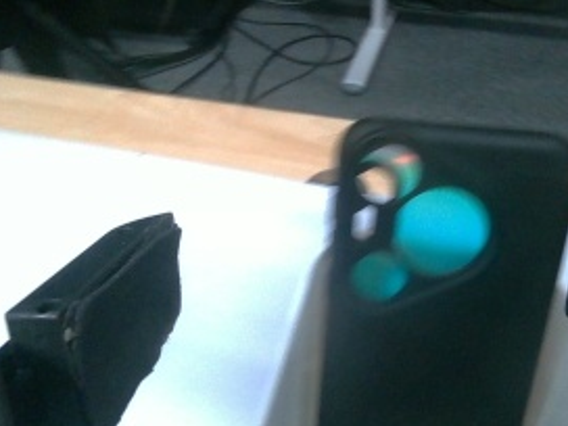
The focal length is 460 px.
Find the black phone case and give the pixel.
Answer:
(450, 305)

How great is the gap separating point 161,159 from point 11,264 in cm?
12.1

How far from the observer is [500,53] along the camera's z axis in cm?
147.2

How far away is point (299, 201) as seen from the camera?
31.6 cm

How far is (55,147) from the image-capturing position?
38.0cm

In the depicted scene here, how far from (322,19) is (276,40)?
8.39 inches

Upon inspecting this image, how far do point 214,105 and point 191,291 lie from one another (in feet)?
0.69

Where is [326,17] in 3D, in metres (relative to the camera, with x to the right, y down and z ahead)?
(0.165, -0.740, 1.708)

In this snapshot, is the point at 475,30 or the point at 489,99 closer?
the point at 489,99

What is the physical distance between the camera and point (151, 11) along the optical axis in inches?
57.64

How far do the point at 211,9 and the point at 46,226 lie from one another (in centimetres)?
147.7

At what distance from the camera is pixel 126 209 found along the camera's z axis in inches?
12.93

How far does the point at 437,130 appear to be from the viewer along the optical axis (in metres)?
0.12

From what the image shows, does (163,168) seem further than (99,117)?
No

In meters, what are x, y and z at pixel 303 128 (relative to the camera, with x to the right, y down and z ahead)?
(0.018, -0.073, 0.395)

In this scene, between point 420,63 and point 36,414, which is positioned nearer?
point 36,414

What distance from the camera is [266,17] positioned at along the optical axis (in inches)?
68.80

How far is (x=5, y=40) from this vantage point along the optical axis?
1.39m
